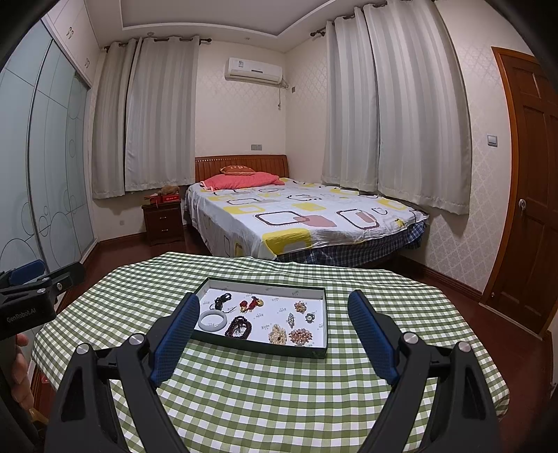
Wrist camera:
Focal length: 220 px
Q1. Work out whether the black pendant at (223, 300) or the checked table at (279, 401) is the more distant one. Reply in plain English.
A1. Of the two, the black pendant at (223, 300) and the checked table at (279, 401), the farther is the black pendant.

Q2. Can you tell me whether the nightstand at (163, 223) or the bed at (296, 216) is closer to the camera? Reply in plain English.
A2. Between the nightstand at (163, 223) and the bed at (296, 216), the lens is nearest to the bed.

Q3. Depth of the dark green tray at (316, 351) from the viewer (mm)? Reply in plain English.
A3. The camera is separated from the dark green tray at (316, 351) by 348 millimetres.

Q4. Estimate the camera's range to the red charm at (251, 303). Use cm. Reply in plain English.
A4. The estimated depth of the red charm at (251, 303) from the camera is 52.9 centimetres.

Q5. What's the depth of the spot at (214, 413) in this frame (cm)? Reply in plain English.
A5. The depth of the spot at (214, 413) is 24.2 centimetres.

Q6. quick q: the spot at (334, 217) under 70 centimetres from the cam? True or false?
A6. False

